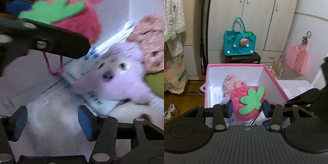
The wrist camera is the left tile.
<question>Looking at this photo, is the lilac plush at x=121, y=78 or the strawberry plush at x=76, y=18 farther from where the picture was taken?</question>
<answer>The lilac plush is further away.</answer>
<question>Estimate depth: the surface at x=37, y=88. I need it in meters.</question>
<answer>It's roughly 0.271 meters from the lens.</answer>
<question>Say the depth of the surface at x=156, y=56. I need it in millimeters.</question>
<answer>About 213 millimeters.</answer>
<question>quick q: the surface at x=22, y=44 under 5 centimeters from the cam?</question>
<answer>no</answer>
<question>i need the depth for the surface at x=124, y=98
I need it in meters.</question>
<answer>Estimated at 0.196 meters.</answer>
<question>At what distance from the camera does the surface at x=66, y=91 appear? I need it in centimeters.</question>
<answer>It's roughly 26.6 centimeters from the lens.</answer>
